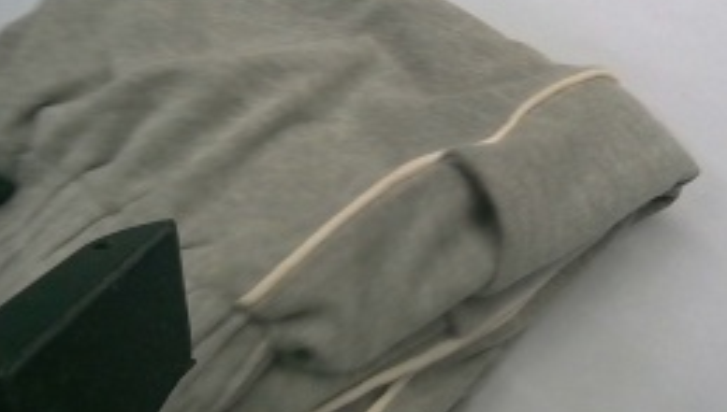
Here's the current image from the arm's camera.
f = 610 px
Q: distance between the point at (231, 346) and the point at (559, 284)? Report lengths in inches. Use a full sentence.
The estimated distance from the point at (559, 284) to the point at (231, 346) is 4.0 inches.
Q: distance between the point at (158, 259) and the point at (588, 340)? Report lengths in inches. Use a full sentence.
The estimated distance from the point at (588, 340) to the point at (158, 259) is 5.3 inches.
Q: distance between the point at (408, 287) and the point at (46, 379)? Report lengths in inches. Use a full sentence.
The estimated distance from the point at (46, 379) to the point at (408, 287) is 3.2 inches.
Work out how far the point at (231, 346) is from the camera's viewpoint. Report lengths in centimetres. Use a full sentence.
The point at (231, 346) has a depth from the camera of 13.7 centimetres.
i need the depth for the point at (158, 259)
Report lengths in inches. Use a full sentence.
The estimated depth of the point at (158, 259) from the camera is 3.4 inches.
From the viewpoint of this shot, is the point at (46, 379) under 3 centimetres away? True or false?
False.
